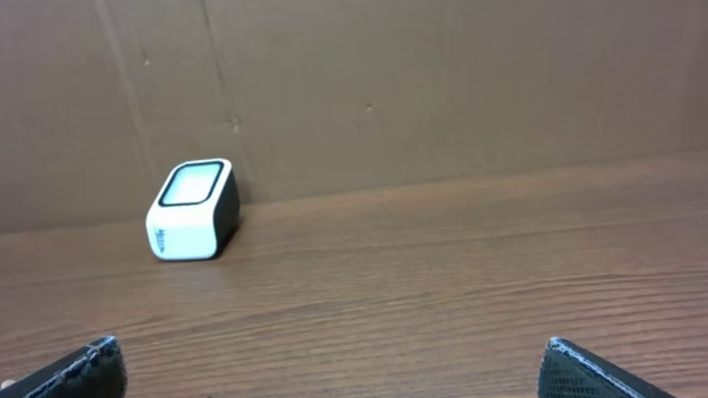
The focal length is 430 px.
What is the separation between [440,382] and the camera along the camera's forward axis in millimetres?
309

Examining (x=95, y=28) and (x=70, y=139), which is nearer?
(x=95, y=28)

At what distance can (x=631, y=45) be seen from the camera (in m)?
0.560

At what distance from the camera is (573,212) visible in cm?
50.1

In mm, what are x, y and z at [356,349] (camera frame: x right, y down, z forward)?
(2, 123, 348)

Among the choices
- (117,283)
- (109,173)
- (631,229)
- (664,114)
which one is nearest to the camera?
(631,229)

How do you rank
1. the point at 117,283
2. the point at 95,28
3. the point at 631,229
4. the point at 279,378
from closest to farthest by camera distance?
the point at 279,378 → the point at 631,229 → the point at 117,283 → the point at 95,28

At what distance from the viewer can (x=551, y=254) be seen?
1.419 feet

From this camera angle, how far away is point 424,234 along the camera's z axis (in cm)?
49.9

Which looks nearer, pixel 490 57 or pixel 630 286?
pixel 630 286

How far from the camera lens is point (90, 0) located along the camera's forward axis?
542mm

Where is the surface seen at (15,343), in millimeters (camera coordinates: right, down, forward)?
(-342, 146, 409)

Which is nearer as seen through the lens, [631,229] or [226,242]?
[631,229]

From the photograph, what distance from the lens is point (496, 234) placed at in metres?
0.478

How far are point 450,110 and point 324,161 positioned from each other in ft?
0.623

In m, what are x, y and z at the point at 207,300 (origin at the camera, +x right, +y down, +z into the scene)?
(-0.153, 0.106, 0.436)

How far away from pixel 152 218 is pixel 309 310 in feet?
0.778

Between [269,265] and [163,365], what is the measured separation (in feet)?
0.518

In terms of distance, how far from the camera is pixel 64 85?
0.587m

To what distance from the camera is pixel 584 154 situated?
0.619 m

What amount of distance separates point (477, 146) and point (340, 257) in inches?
10.69

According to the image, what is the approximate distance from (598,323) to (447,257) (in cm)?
14.8

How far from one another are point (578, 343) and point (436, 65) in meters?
0.380
